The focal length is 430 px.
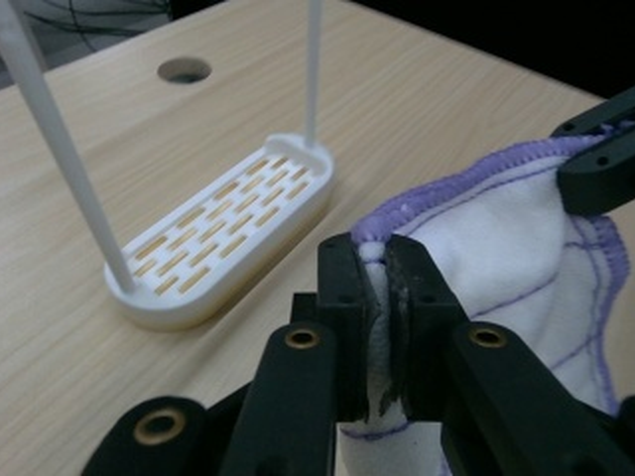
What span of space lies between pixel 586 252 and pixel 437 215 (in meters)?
0.046

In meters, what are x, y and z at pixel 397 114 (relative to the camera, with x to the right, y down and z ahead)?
(0.073, -0.112, 0.386)

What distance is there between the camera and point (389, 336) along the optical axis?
3.39 inches

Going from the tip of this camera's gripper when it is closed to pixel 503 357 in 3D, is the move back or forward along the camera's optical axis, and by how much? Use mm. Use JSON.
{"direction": "back", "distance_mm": 51}

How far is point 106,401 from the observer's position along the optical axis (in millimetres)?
211

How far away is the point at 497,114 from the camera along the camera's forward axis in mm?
397

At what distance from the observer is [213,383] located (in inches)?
8.66

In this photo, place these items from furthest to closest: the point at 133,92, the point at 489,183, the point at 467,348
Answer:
the point at 133,92 → the point at 489,183 → the point at 467,348

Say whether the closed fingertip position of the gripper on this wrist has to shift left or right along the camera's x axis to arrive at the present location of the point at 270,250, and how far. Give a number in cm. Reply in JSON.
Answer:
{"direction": "left", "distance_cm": 4.3}

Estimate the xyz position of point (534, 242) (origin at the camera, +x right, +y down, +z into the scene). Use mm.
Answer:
(57, 1, 110)

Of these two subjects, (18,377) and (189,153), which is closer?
(18,377)

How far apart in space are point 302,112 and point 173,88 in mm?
118

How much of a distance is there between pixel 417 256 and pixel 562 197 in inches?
2.15

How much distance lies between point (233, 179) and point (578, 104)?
355mm

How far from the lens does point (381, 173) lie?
13.05 inches

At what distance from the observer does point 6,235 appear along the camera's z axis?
10.66 inches

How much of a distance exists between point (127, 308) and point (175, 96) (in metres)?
0.226

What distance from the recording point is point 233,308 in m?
0.248

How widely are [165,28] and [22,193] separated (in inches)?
10.10

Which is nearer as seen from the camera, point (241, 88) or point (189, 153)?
point (189, 153)

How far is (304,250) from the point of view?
0.911 ft

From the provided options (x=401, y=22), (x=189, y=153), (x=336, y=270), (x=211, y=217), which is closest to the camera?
(x=336, y=270)

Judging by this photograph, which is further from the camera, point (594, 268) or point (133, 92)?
point (133, 92)

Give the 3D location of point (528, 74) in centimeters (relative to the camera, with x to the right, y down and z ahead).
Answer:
(22.6, -17.5, 44.9)

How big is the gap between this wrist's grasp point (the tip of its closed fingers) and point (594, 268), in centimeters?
6.5

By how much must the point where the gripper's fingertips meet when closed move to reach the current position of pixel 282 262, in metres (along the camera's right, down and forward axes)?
(-0.036, 0.009, 0.158)

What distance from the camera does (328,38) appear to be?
0.470 metres
